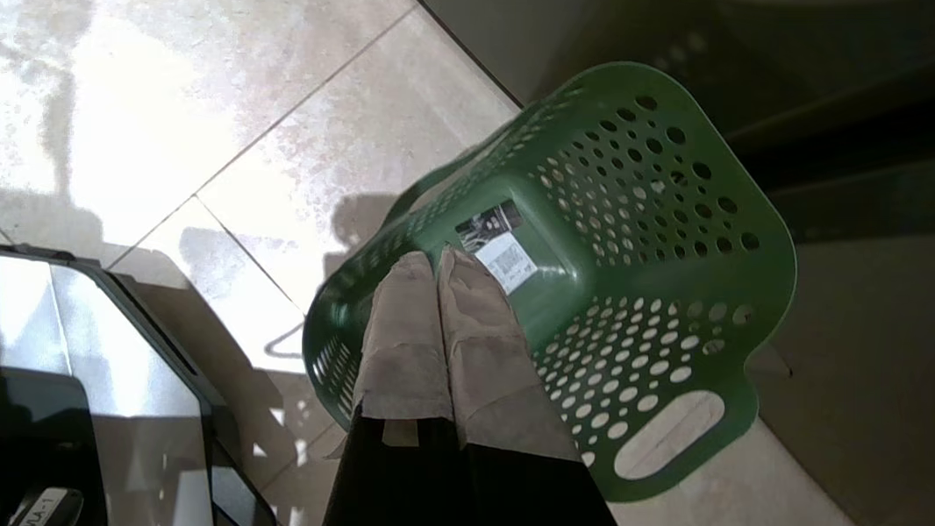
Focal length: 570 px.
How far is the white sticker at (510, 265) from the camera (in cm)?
77.8
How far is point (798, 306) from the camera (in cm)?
58.1
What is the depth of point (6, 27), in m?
0.678
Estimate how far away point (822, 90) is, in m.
0.437
